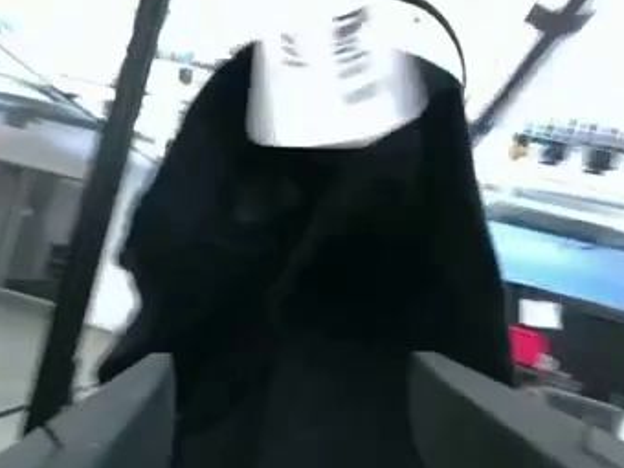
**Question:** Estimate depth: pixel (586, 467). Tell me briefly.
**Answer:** From where the picture was taken, pixel (586, 467) is about 6.5 cm away.

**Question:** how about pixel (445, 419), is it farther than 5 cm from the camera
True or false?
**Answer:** True

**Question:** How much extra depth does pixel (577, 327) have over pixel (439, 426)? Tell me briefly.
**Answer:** Relative to pixel (439, 426), pixel (577, 327) is further back by 461.9 cm.

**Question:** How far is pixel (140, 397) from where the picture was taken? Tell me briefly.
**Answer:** In this image, the depth of pixel (140, 397) is roughly 8.1 cm.

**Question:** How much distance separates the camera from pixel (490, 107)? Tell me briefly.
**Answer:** Seen from the camera, pixel (490, 107) lies at a depth of 274.6 cm.

